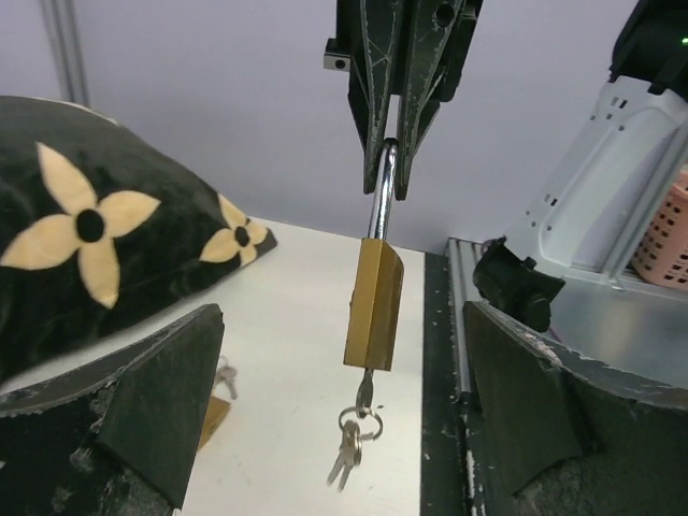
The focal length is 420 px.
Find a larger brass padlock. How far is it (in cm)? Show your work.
Position in the image: (376, 298)
Edge pixels: (367, 367), (383, 240)
Apparent size = √((383 − 367)² + (367 − 240)²) = 128 px
Real size ≈ 4.9 cm
Depth = focal length × real size / apparent size = 420 × 4.9 / 128 = 16.1 cm
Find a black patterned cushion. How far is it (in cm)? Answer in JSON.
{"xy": [113, 231], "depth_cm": 44.1}
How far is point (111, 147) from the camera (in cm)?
48.7
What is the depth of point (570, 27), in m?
0.605
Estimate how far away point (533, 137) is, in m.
0.690
